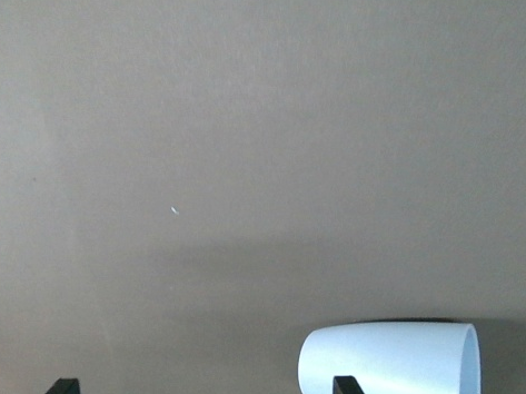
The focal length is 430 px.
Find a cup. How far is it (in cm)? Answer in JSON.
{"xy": [416, 367], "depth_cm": 25.2}
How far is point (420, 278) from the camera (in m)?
0.292
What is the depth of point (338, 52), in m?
0.278
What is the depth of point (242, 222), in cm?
34.9
